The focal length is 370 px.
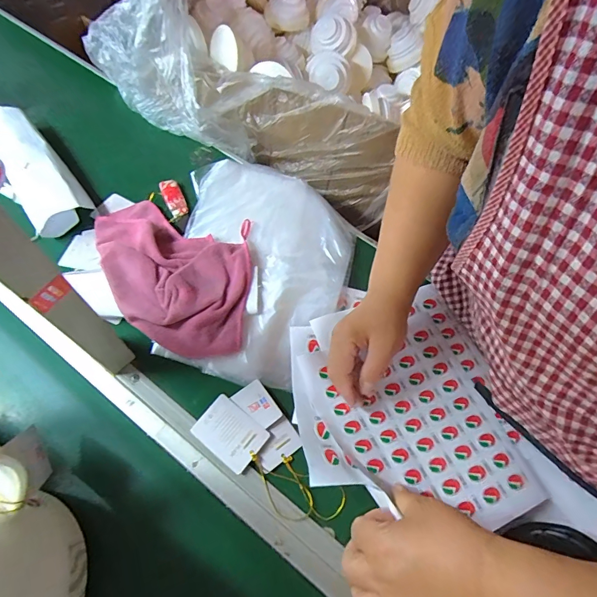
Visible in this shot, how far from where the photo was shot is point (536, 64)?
184 mm

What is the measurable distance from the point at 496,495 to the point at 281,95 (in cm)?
57.3

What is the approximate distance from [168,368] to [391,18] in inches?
34.32

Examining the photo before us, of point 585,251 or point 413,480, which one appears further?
point 413,480

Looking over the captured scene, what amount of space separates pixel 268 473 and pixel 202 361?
0.138 metres

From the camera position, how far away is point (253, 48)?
2.196ft

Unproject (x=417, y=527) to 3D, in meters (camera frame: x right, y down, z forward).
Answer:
(0.088, 0.169, 0.274)

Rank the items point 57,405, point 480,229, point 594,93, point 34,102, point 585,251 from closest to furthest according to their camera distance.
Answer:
1. point 594,93
2. point 585,251
3. point 480,229
4. point 57,405
5. point 34,102

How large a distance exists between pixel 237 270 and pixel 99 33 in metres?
0.408

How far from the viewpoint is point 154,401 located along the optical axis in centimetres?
40.2

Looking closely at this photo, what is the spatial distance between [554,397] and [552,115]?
198mm

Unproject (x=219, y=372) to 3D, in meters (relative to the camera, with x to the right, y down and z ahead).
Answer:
(-0.089, 0.083, 0.415)

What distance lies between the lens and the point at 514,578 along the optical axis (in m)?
0.230

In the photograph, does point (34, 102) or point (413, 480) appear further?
point (34, 102)

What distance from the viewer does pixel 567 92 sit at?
0.181m

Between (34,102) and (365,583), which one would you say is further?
(34,102)

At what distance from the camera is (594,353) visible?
221 mm

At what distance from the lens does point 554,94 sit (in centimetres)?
18.7

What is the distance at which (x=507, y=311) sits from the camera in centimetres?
25.8

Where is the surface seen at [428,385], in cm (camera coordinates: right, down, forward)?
(15.2, 10.2, 43.4)

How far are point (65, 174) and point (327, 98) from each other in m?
0.380

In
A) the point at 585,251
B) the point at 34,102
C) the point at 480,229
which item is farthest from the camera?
the point at 34,102

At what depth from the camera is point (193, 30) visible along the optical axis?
1.817 feet
